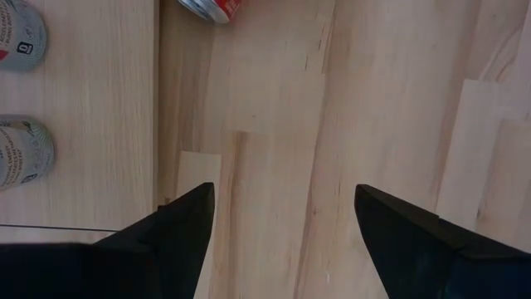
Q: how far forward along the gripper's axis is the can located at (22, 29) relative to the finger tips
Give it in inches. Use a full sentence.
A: The axial distance from the jaws to the can located at (22, 29) is 4.2 inches.
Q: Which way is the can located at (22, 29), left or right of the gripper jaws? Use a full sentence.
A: With respect to the fingers, the can located at (22, 29) is located on the left.
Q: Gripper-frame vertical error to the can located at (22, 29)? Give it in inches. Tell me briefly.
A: Move the gripper 2.8 inches up.
